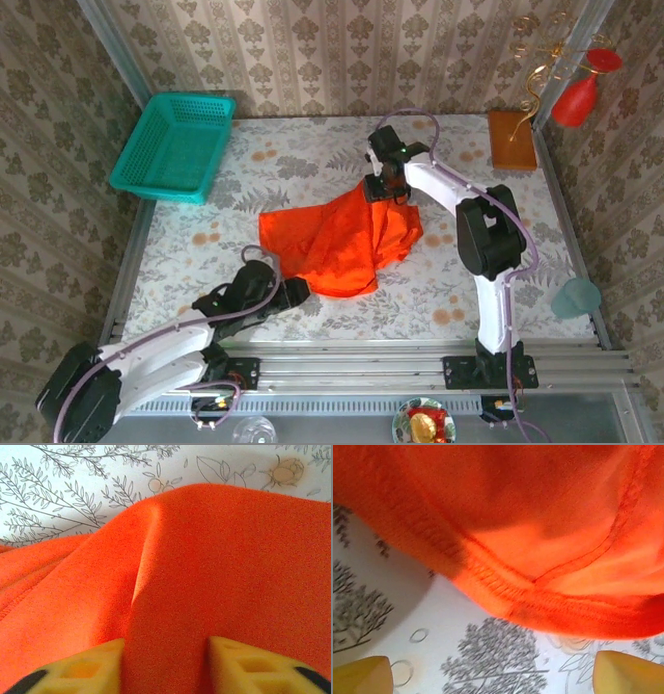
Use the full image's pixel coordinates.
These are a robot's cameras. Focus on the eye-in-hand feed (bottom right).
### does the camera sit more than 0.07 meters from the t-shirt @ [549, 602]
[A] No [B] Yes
[B] Yes

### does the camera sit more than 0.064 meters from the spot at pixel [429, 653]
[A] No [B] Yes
[B] Yes

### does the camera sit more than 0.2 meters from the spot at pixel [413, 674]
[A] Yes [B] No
[B] No

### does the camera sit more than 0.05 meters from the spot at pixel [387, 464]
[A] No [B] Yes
[B] Yes

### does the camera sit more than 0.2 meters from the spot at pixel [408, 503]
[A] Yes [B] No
[B] No

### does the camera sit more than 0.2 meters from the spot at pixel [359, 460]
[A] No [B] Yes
[A] No

